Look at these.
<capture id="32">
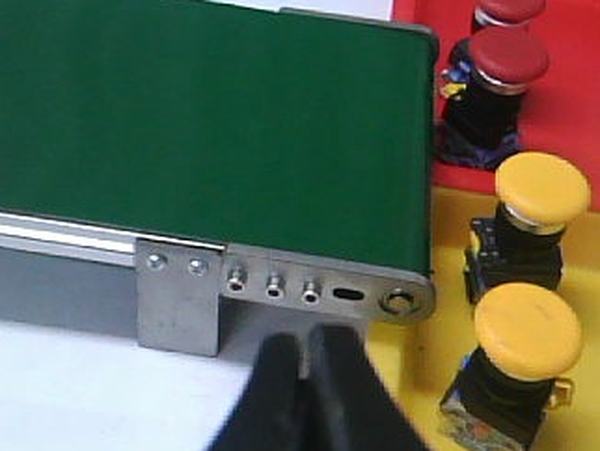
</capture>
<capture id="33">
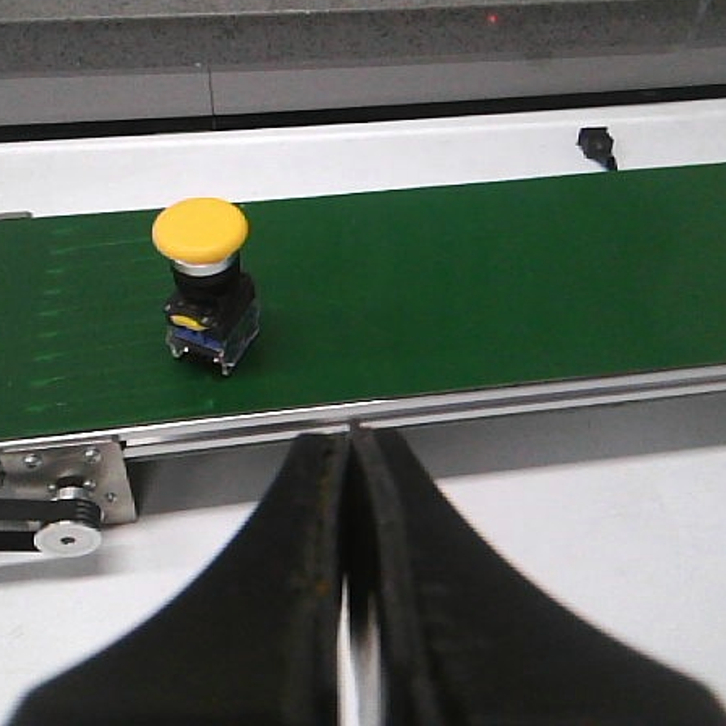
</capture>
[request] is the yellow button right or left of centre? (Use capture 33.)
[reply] left
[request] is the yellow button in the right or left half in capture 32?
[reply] right
